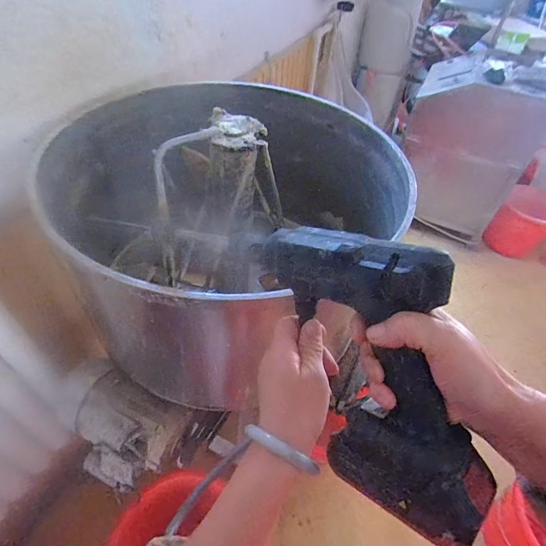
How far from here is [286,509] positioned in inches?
42.21

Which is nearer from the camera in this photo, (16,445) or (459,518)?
(459,518)

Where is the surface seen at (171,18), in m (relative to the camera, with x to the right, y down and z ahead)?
(-0.267, -0.672, 0.973)

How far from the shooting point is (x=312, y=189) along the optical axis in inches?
41.29

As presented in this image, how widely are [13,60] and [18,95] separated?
58 millimetres

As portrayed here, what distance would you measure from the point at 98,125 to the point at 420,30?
2181mm

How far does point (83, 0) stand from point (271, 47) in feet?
2.77

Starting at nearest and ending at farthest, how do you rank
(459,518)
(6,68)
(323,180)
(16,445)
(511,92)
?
(459,518) → (6,68) → (16,445) → (323,180) → (511,92)

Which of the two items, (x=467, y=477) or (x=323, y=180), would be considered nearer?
(x=467, y=477)

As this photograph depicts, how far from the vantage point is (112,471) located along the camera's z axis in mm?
717

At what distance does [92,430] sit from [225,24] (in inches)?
47.58

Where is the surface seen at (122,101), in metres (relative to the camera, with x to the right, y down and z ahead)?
(-0.331, -0.379, 0.807)

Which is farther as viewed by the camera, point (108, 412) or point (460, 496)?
point (108, 412)

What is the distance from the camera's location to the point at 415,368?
265 mm

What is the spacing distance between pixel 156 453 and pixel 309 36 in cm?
181.3

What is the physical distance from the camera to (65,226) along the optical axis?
702 millimetres

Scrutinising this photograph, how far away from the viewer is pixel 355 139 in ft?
2.90

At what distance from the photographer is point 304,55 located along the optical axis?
5.742 ft

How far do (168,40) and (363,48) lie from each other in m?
1.65

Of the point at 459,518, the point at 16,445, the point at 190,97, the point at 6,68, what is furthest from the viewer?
the point at 190,97

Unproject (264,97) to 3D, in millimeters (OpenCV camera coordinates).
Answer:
(-22, -458, 962)

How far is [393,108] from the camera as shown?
2.33 m

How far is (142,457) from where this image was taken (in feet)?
2.34
